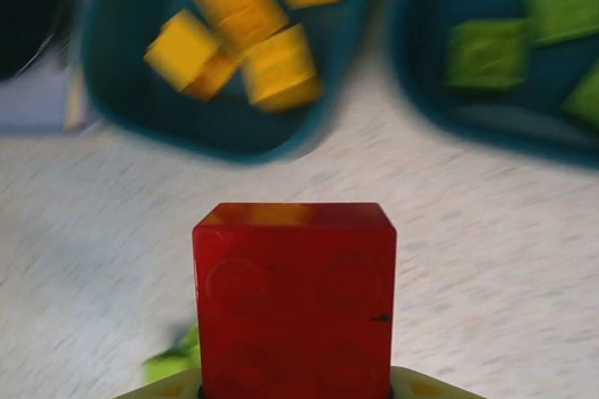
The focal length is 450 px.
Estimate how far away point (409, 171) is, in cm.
26.7
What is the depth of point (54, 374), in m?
0.356
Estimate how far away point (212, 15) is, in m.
0.296
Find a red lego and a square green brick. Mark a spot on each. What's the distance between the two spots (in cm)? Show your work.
Red lego: pixel (296, 278), depth ≈ 6.9 cm
Square green brick: pixel (488, 50), depth ≈ 23.2 cm
Offset in the image plane ≈ 14.3 cm
Depth offset = 23.2 − 6.9 = 16.3 cm
Straight-line distance = √(offset in the image plane² + depth offset²) = √(14.3² + 16.3²) = 21.7 cm
